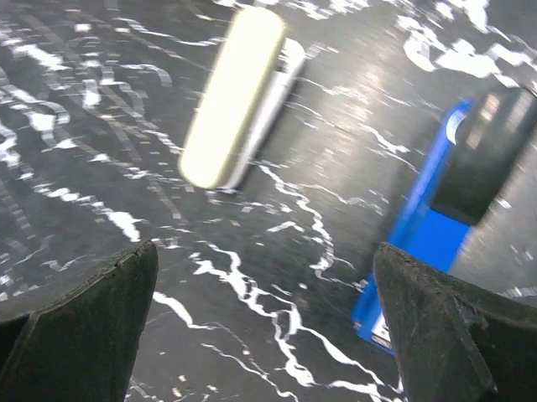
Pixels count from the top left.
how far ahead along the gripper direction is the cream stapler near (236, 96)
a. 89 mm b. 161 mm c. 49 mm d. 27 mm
a. 89 mm
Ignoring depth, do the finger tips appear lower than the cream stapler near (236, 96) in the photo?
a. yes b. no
a. yes
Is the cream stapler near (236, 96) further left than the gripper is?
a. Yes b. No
a. Yes
